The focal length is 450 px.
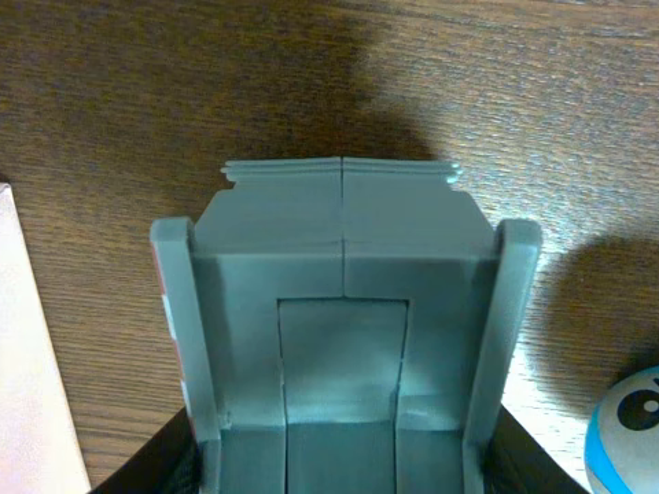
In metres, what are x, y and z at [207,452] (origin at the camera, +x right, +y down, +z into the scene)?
(-0.021, 0.035, 0.075)

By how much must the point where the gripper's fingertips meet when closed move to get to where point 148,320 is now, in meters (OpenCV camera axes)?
(-0.056, -0.011, 0.045)

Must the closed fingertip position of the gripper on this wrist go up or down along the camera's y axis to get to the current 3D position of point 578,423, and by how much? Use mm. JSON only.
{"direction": "down", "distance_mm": 29}

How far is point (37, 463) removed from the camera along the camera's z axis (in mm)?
142

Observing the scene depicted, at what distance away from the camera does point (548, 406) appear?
156 millimetres

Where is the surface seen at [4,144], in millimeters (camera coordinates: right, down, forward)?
(-84, -27, 113)

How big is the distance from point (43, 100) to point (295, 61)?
0.208 ft

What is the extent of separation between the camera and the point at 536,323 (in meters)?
0.139

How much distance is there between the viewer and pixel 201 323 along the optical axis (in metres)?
0.064

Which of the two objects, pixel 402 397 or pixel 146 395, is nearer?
pixel 402 397

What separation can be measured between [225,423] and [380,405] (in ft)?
0.088

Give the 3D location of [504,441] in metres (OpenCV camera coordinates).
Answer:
(0.026, 0.029, 0.067)

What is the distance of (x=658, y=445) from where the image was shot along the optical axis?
0.114 metres

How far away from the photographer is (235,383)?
7.2 cm

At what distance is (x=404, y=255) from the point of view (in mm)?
62

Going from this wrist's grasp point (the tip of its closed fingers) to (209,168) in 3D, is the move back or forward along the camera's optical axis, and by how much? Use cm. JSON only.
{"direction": "forward", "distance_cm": 2.1}

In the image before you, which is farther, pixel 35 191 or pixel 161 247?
pixel 35 191

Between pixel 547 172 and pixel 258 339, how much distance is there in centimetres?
8.9

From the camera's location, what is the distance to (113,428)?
16.3cm

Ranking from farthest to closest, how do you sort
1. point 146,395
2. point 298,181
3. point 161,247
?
point 146,395 → point 298,181 → point 161,247

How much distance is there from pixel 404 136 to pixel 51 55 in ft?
0.284

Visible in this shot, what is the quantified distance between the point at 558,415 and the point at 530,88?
0.378 ft

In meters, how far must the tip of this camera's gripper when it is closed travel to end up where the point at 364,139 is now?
0.065

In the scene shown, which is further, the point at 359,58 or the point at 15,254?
the point at 15,254

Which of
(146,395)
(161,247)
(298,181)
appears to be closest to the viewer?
(161,247)

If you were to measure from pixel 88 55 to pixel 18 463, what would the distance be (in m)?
0.120

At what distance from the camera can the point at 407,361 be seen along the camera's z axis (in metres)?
0.070
